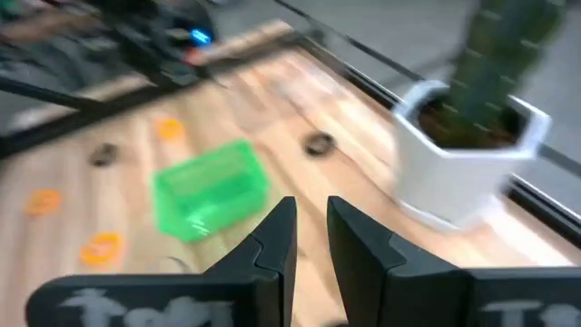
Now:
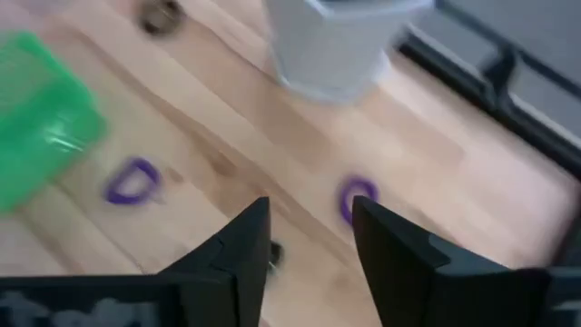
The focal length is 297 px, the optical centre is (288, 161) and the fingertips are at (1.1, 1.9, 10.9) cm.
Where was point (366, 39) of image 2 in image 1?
[474, 179]
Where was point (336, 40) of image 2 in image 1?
[450, 178]
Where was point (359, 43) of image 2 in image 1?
[468, 181]
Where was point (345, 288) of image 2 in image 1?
out of view
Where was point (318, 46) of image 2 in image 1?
[434, 180]
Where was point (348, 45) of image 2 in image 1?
[458, 182]
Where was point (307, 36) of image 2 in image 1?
[426, 172]
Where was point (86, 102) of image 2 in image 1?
[262, 188]
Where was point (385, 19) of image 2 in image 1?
[490, 166]
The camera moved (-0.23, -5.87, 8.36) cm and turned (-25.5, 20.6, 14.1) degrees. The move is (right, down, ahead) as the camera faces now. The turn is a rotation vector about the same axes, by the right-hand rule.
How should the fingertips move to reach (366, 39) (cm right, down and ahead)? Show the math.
Same point in image 1: (474, 179)
Lens distortion: small, but there's too little parallax to triangulate reliably
Estimated depth ≈ 23.5 cm
Right of the camera = (x − centre x) × depth / focal length = (366 − 288) × 23.5 / 297 = 6.2 cm
Down from the camera = (y − centre y) × depth / focal length = (39 − 161) × 23.5 / 297 = -9.7 cm
From the fingertips = (right, down, depth) − fingertips = (6.2, -9.7, 23.5) − (1.1, 1.9, 10.9) = (5.1, -11.6, 12.6) cm
Would the fingertips close on that exact spot? no
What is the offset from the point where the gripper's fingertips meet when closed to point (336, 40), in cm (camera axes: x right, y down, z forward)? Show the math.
Same point in image 1: (450, 178)
Lens distortion: small
Without the rotation = (450, 178) rotated by (25.5, -20.6, -14.1) degrees = (321, 18)
Disparity in y = 18 − 40 = -22 px
Pixels from centre = 18 − 161 = -143 px
Depth = (focal length × move down − pixels from centre × move ahead) / disparity = (297 × (-5.87) − (-143) × 8.36) / (-22) = (-1743.39 − (-1195.48)) / (-22) = -547.91 / (-22) = 24.9 cm
Right of the camera = (x − centre x) × depth / focal length = (336 − 288) × 24.9 / 297 = 4.0 cm
Down from the camera = (y − centre y) × depth / focal length = (40 − 161) × 24.9 / 297 = -10.1 cm
From the fingertips = (right, down, depth) − fingertips = (4.0, -10.1, 24.9) − (1.1, 1.9, 10.9) = (2.9, -12.0, 14.0) cm
Would the fingertips close on that exact spot? no
